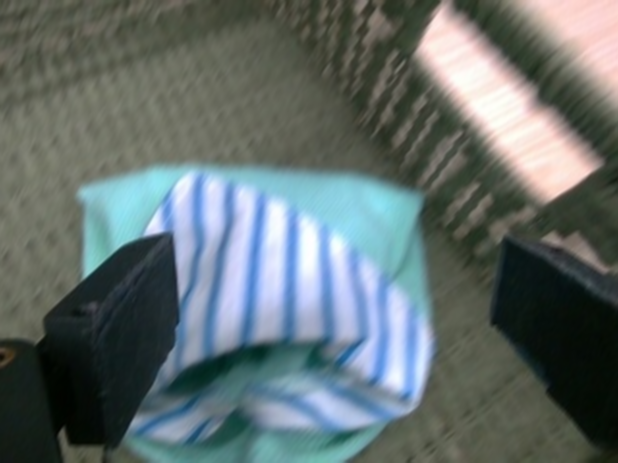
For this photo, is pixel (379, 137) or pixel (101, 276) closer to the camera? Pixel (101, 276).
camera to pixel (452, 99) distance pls 172 millimetres.
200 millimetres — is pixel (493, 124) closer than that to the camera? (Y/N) N.
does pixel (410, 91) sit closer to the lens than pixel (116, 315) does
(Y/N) N.
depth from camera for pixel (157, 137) 228 millimetres.
